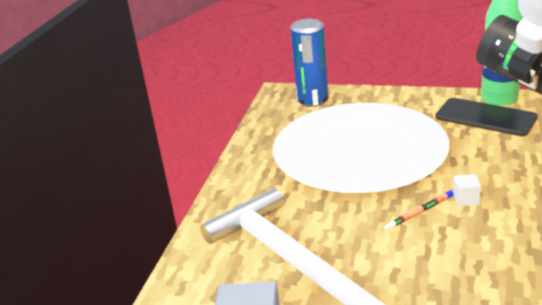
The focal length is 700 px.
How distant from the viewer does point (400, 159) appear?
0.974 metres

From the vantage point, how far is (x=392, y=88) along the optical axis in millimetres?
1179

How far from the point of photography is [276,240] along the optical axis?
81.4cm

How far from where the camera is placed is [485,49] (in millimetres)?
863

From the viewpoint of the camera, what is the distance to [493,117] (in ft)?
3.412

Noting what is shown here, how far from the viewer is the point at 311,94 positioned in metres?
1.131

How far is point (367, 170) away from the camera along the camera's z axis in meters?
0.957

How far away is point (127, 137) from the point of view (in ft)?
4.138

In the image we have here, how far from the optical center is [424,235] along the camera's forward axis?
82.8 cm
